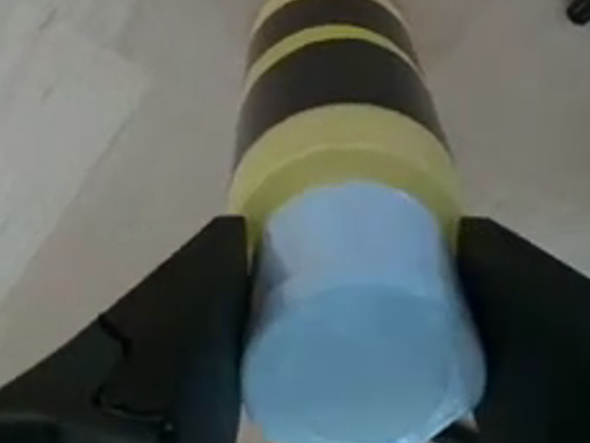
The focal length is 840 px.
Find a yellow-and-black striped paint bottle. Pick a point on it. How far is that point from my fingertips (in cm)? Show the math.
Where the fingertips would meet: at (348, 254), depth ≈ 11.0 cm
Yellow-and-black striped paint bottle: at (361, 372), depth ≈ 8.9 cm
Forward = object depth − fingertip depth = 8.9 − 11.0 = -2.1 cm
Right of the fingertips ≈ 0.0 cm
Down from the fingertips ≈ 0.9 cm
Total distance = √(forward² + right² + down²) = √((-2.1)² + 0.0² + 0.9²) = 2.3 cm
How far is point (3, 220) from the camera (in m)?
0.203
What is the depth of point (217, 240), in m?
0.096
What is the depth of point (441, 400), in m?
0.090
